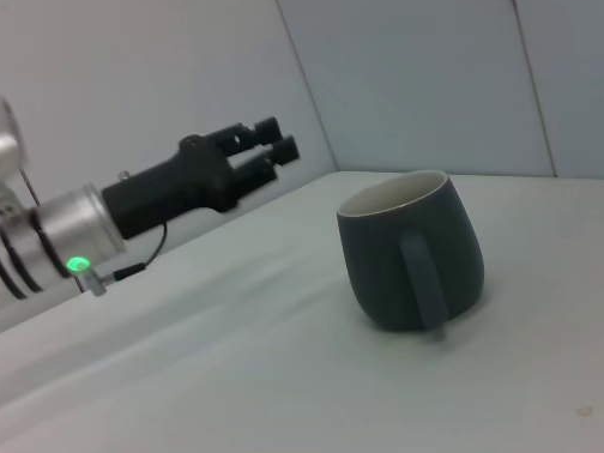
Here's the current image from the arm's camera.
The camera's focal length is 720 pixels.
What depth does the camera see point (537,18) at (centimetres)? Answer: 60.6 cm
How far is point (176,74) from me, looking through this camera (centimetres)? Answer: 90.8 cm
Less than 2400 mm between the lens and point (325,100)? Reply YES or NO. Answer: YES
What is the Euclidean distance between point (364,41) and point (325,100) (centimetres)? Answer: 14.7 cm
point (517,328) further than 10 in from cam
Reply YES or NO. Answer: YES
